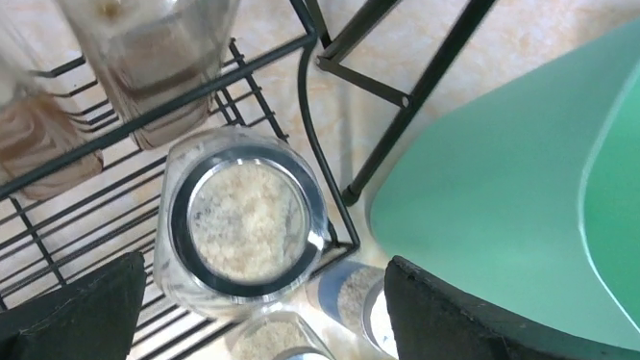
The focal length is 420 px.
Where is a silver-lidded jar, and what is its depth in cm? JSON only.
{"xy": [243, 212], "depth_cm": 18.0}
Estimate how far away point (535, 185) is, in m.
0.22
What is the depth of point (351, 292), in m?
0.33
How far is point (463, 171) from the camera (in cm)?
29.8
